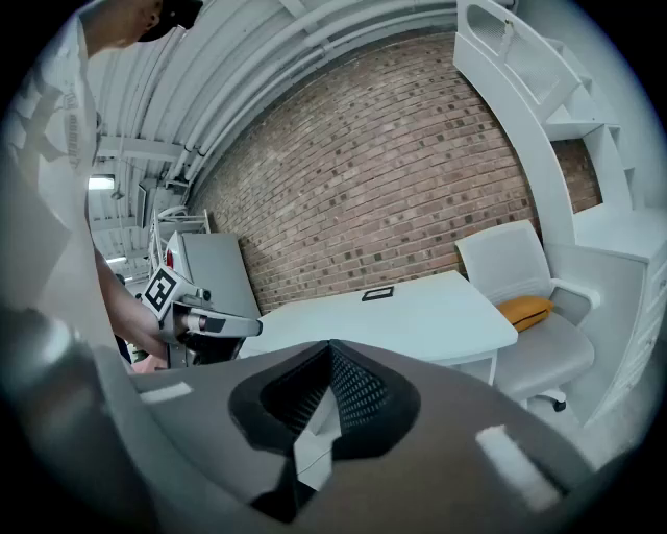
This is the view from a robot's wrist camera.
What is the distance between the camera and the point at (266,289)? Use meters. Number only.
1.384
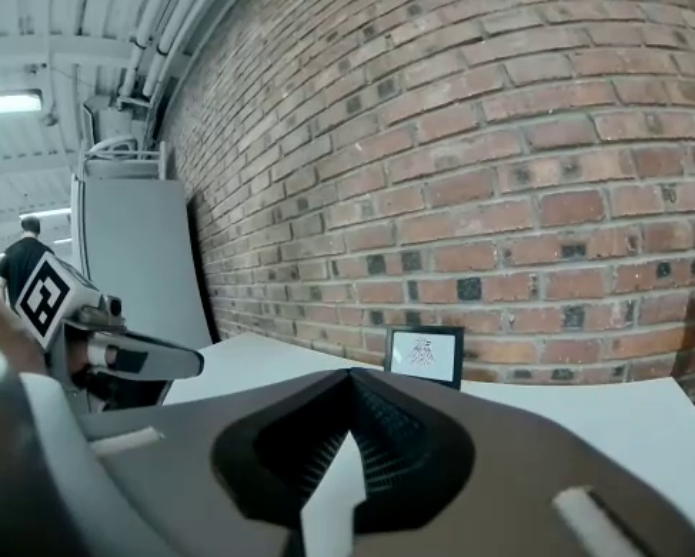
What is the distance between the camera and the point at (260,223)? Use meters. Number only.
0.654
